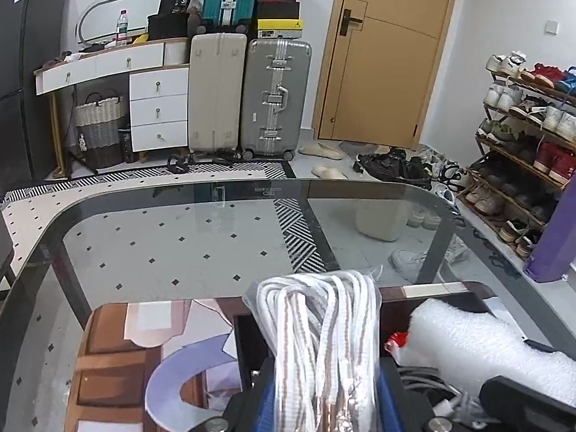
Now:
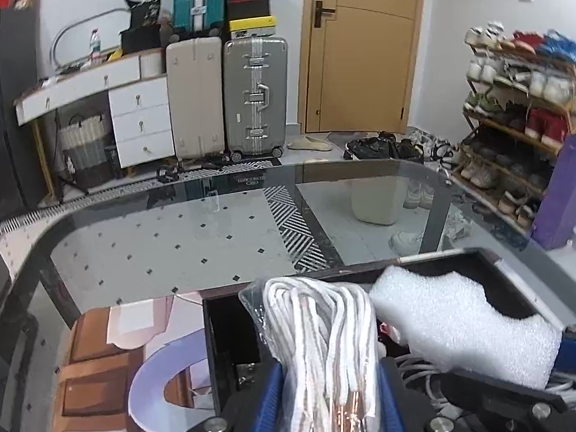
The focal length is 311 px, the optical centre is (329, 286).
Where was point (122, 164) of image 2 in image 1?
[134, 148]
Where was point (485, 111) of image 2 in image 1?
[497, 139]
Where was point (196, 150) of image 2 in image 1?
[209, 143]
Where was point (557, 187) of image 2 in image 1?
[559, 222]
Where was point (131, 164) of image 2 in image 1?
[142, 149]
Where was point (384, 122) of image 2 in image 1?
[396, 137]
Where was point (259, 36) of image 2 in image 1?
[284, 38]
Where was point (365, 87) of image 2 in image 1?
[382, 100]
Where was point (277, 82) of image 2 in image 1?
[297, 86]
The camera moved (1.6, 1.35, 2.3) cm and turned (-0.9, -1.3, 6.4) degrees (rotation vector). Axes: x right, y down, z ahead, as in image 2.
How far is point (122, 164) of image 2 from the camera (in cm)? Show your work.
Match in image 1: (134, 148)
Lens distortion: too large to triangulate
Depth by eye ~ 140.8 cm
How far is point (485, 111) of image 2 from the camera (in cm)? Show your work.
Match in image 1: (497, 139)
Lens distortion: too large to triangulate
Depth by eye ~ 131.7 cm
